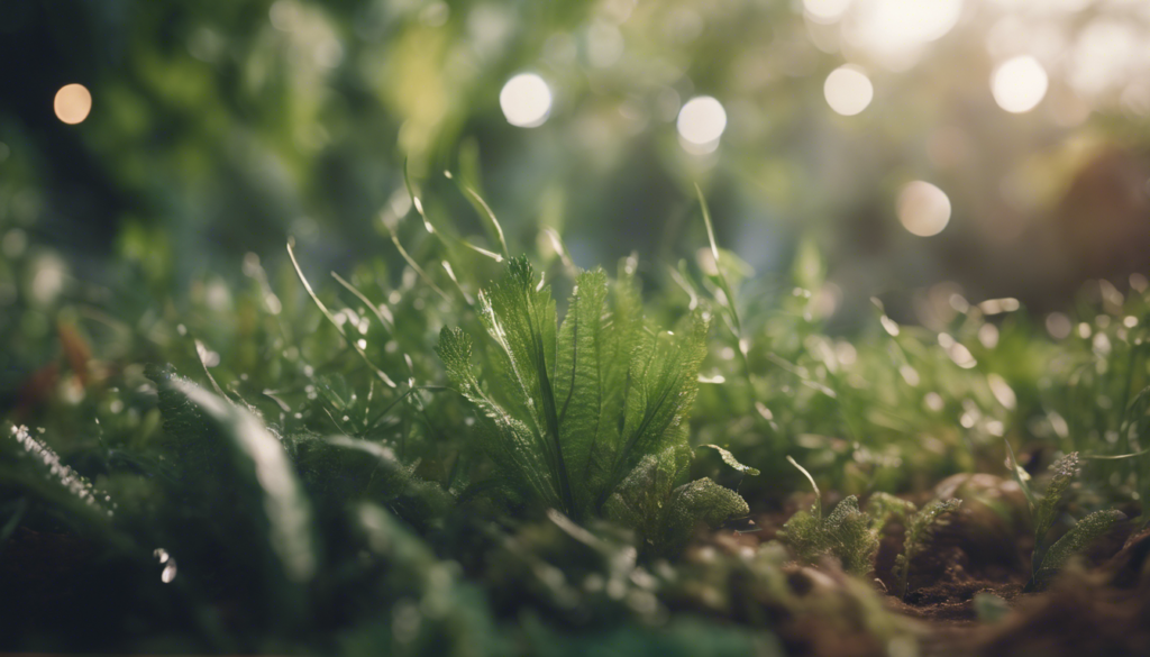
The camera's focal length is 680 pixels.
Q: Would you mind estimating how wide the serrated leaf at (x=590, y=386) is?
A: Approx. 1.9 cm
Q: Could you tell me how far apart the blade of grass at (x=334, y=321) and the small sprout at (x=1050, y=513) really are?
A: Approx. 21.1 cm
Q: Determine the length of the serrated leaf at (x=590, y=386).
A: Approx. 6.5 cm
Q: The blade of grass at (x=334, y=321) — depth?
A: Approx. 21.1 cm
